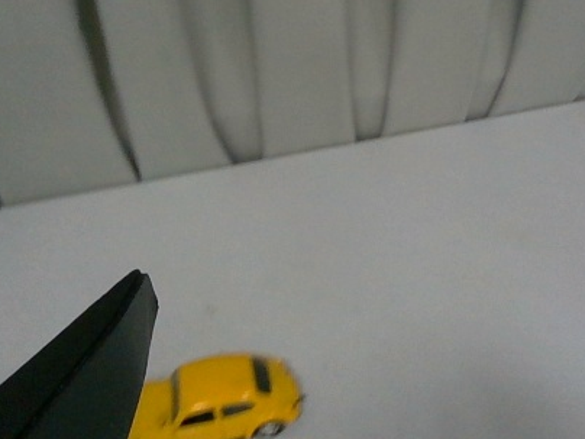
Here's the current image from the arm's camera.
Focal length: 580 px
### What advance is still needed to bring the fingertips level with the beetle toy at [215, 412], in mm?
130

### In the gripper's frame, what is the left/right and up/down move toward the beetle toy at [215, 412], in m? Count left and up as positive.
[0.065, -0.225]

